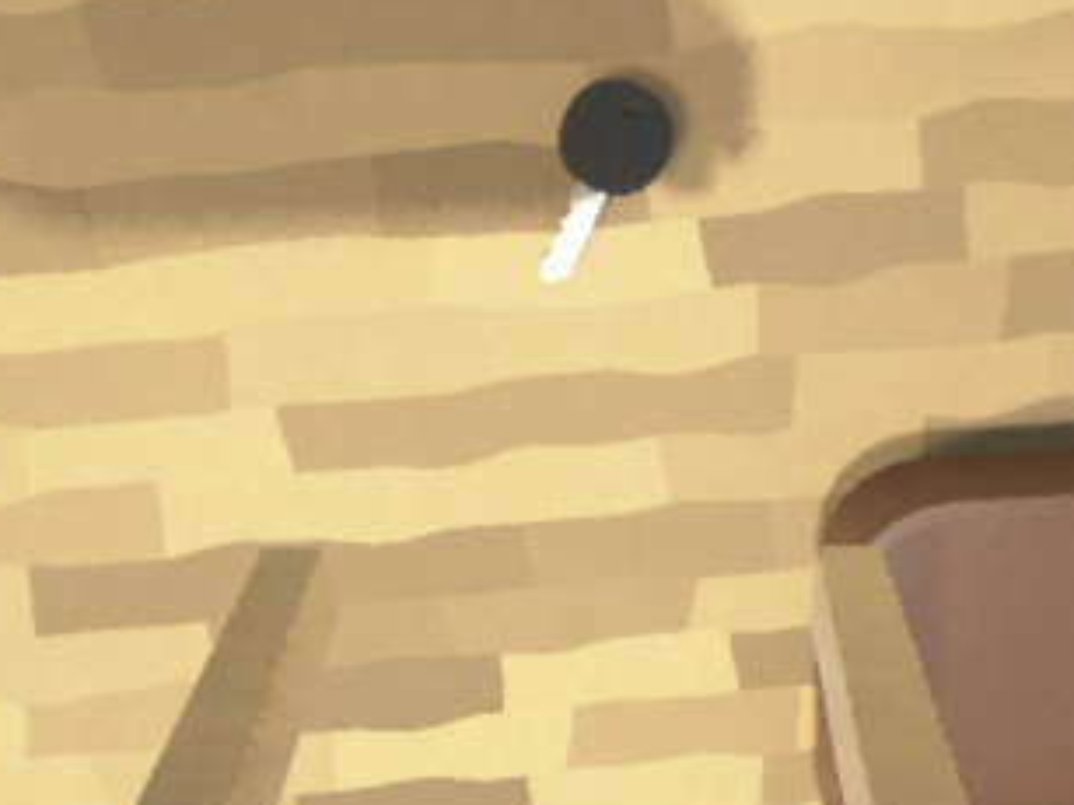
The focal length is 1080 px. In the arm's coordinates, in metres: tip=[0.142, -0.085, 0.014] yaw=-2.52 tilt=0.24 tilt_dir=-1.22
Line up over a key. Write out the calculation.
Key: pixel (606, 155)
Spot straight below the gripper: (568, 342)
Offset right in the image ≈ 0.009 m
Offset up in the image ≈ 0.042 m
Image right, in the arm's axes = (cos(yaw), sin(yaw)) = (cos(-2.52), sin(-2.52)) = (-0.813, -0.582)
Image up, in the arm's axes = (-sin(yaw), cos(yaw)) = (0.582, -0.813)
Move = offset right * image right + offset up * image up = 0.009 * (-0.813, -0.582) + 0.042 * (0.582, -0.813) = (0.017, -0.039) m
Target = tip + move = (0.142, -0.085) + (0.017, -0.039) = (0.159, -0.124) m
Length of the move = sqrt(0.017^2 + (-0.039)^2) = 0.043 m
Lined up already (within 0.02 m)? 0.043 >= 0.02, so no
